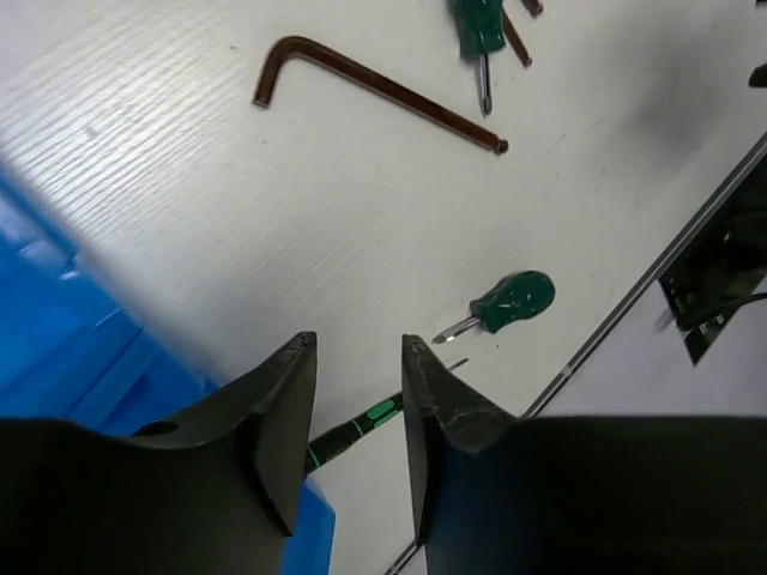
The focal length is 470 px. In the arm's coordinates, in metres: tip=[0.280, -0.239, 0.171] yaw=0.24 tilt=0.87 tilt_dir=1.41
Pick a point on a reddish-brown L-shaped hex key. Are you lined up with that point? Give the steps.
Reddish-brown L-shaped hex key: pixel (294, 47)
Where the gripper would land, going straight down: (261, 295)
Gap right in the image ~ 0.019 m
Gap up in the image ~ 0.146 m
Image right, in the arm's axes = (cos(yaw), sin(yaw)) = (cos(0.24), sin(0.24)) = (0.971, 0.238)
Image up, in the arm's axes = (-sin(yaw), cos(yaw)) = (-0.238, 0.971)
Move = gap right * image right + gap up * image up = 0.019 * (0.971, 0.238) + 0.146 * (-0.238, 0.971) = (-0.016, 0.146) m
New position = tip + move = (0.280, -0.239) + (-0.016, 0.146) = (0.264, -0.093) m
Length of the move = sqrt((-0.016)**2 + 0.146**2) = 0.147 m
Lined up (within 0.02 m)? 0.147 >= 0.02, so no
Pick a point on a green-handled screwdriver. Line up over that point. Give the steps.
Green-handled screwdriver: pixel (520, 296)
Where the gripper would land, going straight down: (261, 295)
Gap right in the image ~ 0.181 m
Gap up in the image ~ -0.006 m
Image right, in the arm's axes = (cos(yaw), sin(yaw)) = (cos(0.24), sin(0.24)) = (0.971, 0.238)
Image up, in the arm's axes = (-sin(yaw), cos(yaw)) = (-0.238, 0.971)
Move = gap right * image right + gap up * image up = 0.181 * (0.971, 0.238) + (-0.006) * (-0.238, 0.971) = (0.177, 0.037) m
New position = tip + move = (0.280, -0.239) + (0.177, 0.037) = (0.457, -0.202) m
Length of the move = sqrt(0.177**2 + 0.037**2) = 0.181 m
Lined up already (within 0.02 m)? 0.181 >= 0.02, so no
